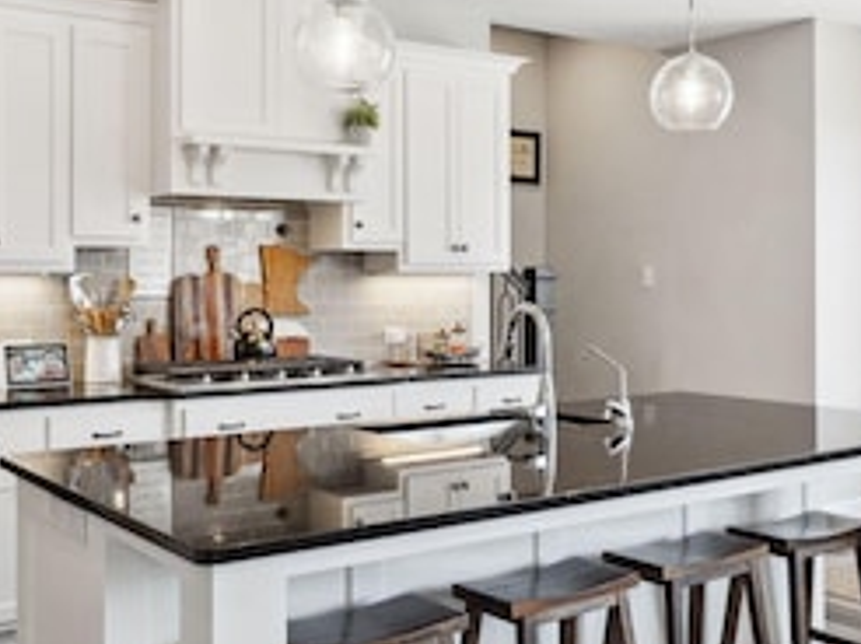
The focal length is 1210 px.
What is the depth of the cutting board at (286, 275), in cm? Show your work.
Endpoints: (283, 243), (283, 316)
Actual span ≈ 32.5 cm
Apparent span = 316 - 243 = 73 px
Distance = focal length × actual span / apparent span = 1210 × 32.5 / 73 = 538.7 cm
